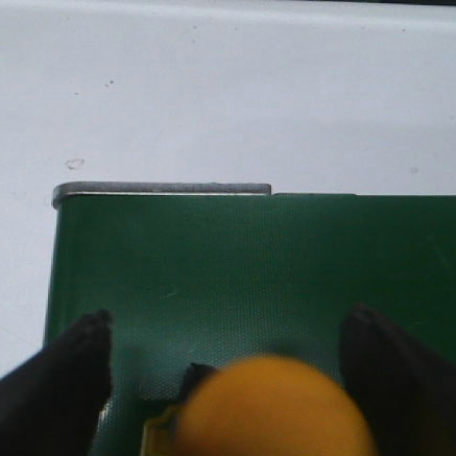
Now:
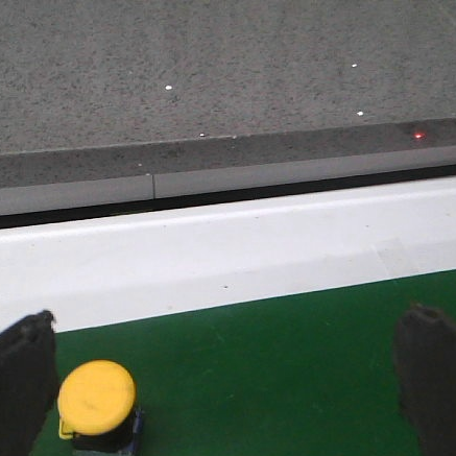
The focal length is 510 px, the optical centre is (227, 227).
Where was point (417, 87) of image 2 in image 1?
out of view
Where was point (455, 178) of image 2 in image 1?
out of view
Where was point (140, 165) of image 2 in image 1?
out of view
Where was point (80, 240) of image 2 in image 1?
[269, 32]
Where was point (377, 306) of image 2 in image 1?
out of view
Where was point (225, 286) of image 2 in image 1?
out of view
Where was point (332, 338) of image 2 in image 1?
out of view
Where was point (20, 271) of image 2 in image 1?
[176, 68]
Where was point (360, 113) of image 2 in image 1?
out of view
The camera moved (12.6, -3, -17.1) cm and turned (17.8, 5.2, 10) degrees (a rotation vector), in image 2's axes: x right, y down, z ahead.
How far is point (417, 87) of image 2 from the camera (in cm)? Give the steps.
Same point in image 1: out of view, so can't triangulate
Depth by eye ≈ 52.6 cm
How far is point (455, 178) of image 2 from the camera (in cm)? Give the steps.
Same point in image 1: out of view, so can't triangulate
Depth by eye ≈ 58.0 cm
